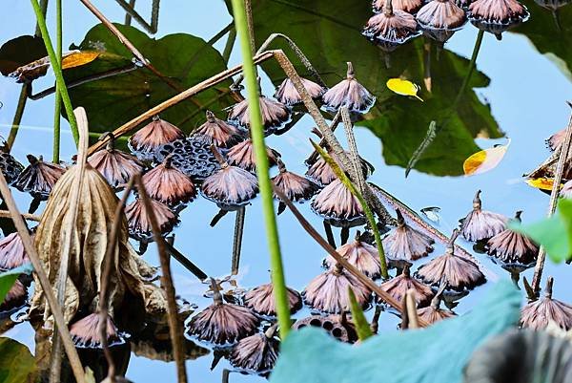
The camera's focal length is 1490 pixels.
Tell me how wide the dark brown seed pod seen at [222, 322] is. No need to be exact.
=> about 9cm
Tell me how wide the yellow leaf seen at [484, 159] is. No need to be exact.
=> about 3cm
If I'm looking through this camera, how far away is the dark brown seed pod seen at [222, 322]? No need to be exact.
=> about 198cm
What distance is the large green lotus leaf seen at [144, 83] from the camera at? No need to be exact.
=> about 262cm
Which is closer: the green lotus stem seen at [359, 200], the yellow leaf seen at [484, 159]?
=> the green lotus stem
